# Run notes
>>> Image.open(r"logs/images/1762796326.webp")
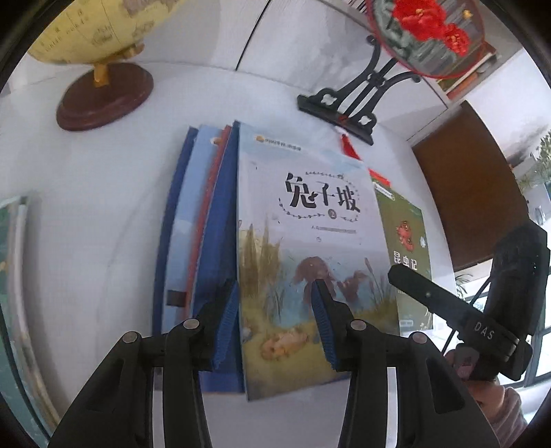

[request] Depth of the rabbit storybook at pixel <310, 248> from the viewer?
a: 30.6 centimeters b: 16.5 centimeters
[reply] b
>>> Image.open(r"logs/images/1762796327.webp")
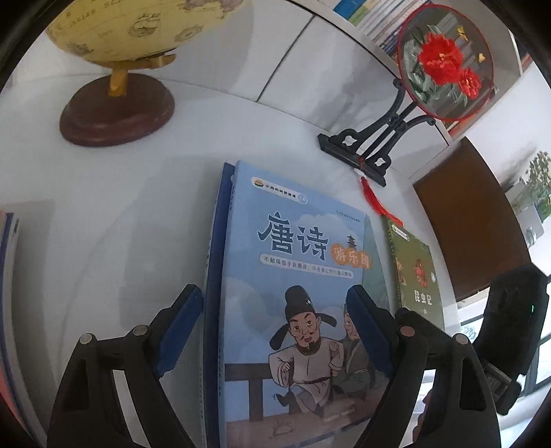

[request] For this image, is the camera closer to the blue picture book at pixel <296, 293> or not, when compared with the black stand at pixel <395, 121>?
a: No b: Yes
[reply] b
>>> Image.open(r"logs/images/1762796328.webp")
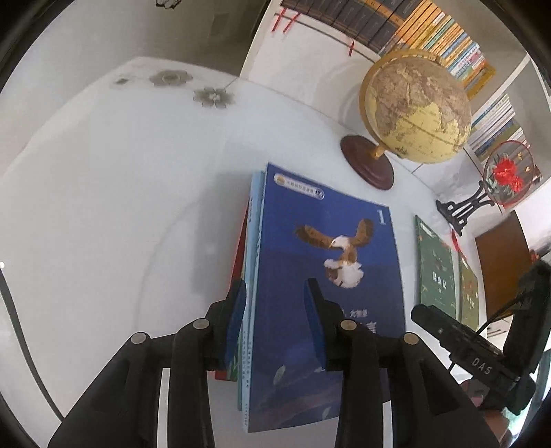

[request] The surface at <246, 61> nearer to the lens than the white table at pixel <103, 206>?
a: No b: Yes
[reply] a
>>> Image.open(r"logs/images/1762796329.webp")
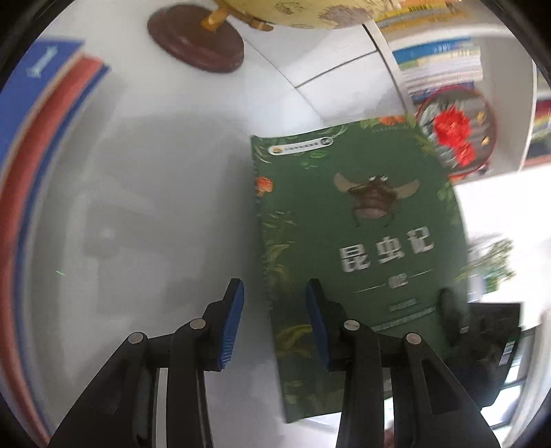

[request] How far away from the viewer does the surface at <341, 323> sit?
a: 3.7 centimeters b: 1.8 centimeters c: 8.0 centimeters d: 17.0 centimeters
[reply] c
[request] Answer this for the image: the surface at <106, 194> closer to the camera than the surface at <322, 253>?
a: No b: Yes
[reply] b
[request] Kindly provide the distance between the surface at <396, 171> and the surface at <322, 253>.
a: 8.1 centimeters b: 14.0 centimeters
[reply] a
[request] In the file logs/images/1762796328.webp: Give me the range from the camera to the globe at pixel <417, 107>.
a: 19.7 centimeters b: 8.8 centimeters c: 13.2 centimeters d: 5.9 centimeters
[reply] a
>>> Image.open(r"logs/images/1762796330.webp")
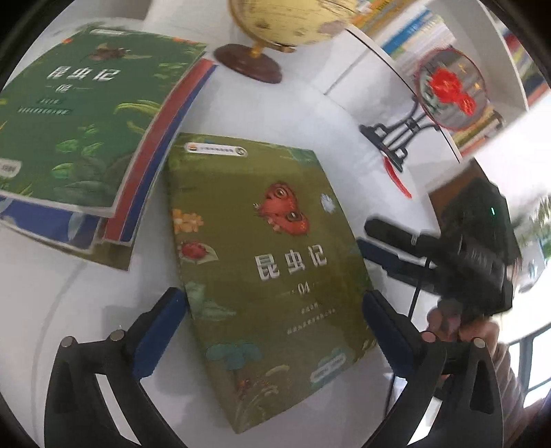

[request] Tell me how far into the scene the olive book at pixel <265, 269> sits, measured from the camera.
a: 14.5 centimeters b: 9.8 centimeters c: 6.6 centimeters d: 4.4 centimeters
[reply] a
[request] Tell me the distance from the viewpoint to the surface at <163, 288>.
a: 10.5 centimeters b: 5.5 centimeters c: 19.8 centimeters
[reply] a
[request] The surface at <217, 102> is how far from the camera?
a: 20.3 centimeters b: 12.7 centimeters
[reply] a
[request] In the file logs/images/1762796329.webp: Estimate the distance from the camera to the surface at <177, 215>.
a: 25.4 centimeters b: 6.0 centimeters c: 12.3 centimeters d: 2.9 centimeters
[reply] c
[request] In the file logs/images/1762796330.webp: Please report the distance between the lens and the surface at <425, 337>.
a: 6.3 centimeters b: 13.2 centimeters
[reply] a
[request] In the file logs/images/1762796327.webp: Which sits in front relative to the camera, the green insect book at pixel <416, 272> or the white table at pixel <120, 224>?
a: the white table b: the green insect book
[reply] a
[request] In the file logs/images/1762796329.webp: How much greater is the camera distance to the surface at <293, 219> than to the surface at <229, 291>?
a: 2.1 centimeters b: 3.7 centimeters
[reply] b
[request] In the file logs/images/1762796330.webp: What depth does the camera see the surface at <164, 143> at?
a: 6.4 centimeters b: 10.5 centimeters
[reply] b
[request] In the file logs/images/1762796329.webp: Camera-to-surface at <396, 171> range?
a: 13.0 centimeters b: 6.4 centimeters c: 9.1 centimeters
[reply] a
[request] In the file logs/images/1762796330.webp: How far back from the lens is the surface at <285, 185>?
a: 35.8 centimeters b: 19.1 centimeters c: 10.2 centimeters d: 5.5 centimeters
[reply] b
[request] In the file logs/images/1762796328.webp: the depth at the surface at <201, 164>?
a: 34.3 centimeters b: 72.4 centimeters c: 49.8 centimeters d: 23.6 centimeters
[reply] d
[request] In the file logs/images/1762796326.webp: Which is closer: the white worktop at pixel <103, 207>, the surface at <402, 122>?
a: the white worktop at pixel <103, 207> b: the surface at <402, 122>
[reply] a
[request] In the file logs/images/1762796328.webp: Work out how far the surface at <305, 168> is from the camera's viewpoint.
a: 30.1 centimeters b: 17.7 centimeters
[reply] a
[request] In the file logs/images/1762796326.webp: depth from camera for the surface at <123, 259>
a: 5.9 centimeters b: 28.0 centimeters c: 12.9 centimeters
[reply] c
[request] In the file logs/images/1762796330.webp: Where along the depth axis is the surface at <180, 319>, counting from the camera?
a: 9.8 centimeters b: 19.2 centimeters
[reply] a
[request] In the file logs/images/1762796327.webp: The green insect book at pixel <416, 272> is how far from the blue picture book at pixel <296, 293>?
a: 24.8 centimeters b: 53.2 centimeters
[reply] a
